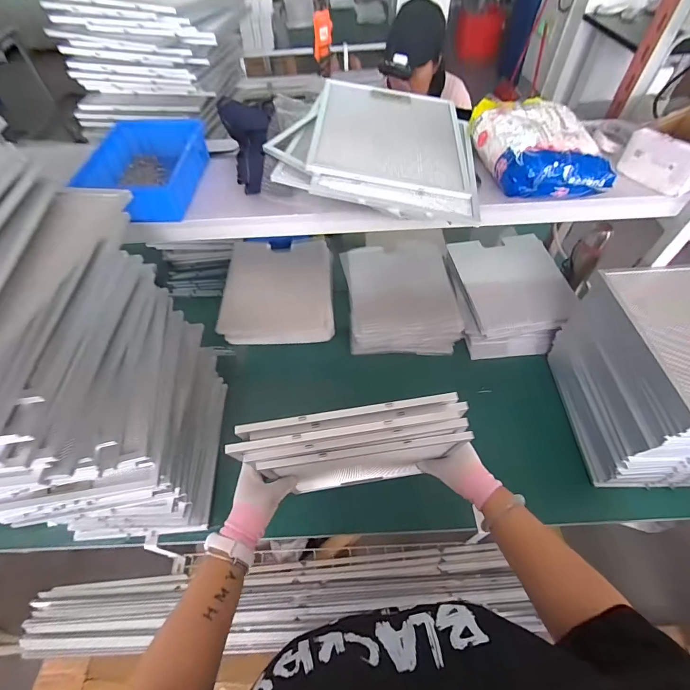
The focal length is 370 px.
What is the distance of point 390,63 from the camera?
1073 mm

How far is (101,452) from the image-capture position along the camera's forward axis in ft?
1.573

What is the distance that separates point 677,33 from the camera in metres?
0.702

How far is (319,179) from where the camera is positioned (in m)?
0.594

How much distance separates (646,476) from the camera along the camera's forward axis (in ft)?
2.430

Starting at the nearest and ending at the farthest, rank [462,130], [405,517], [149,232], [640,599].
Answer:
[149,232], [462,130], [405,517], [640,599]

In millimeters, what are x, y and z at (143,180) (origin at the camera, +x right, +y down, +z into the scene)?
(-394, -322, 723)

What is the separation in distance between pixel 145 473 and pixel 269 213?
51.7cm

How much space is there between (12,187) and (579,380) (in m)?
1.024

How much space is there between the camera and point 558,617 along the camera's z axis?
438 millimetres

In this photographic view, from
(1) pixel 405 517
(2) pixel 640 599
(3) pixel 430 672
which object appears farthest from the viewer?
(2) pixel 640 599

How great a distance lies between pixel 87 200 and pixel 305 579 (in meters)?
0.869

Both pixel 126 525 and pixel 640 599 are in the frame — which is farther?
pixel 640 599

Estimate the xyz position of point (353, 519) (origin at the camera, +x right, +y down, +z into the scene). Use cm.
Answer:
(2.5, 50.3, 106.5)

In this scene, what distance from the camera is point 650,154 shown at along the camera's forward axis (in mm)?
645

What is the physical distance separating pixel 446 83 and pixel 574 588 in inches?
57.75

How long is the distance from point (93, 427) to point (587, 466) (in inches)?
37.23

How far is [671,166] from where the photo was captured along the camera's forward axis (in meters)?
0.623

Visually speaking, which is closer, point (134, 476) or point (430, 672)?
point (430, 672)

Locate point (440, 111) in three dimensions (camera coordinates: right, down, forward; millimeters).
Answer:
(197, -482, 762)

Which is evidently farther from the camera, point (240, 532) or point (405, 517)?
point (405, 517)

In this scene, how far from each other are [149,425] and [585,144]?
33.22 inches

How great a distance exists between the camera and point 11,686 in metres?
1.256
